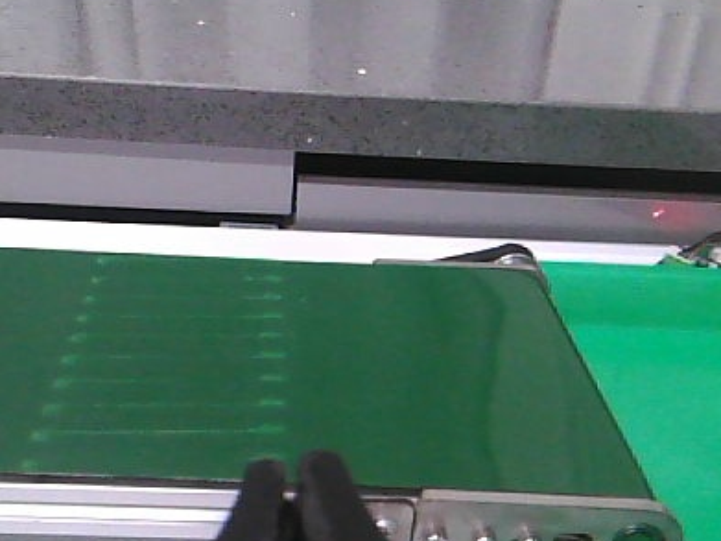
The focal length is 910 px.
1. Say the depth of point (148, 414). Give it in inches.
11.8 inches
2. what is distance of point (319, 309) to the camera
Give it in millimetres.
370 millimetres
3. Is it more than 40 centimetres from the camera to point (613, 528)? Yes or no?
no
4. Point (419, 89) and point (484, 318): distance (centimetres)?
23.7 centimetres
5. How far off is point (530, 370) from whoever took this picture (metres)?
0.347 metres
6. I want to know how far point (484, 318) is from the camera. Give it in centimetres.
37.7 centimetres
